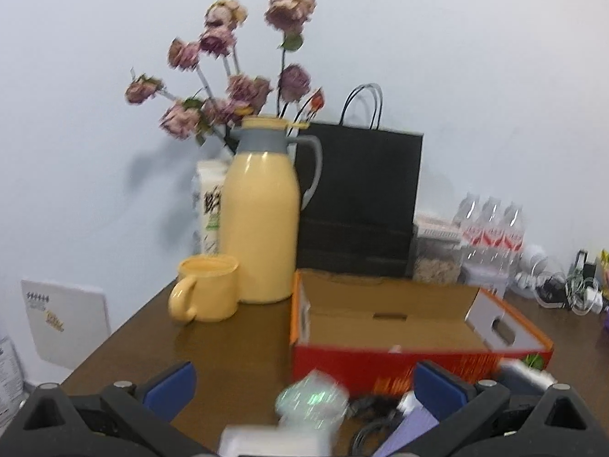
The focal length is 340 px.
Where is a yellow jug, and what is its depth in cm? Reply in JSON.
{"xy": [260, 193], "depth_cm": 52.7}
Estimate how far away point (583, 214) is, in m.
0.714
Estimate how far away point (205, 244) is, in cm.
64.0
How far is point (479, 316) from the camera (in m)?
0.531
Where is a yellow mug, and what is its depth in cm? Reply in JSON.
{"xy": [204, 292], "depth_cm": 48.7}
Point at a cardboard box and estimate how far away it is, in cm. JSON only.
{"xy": [362, 329], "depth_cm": 51.9}
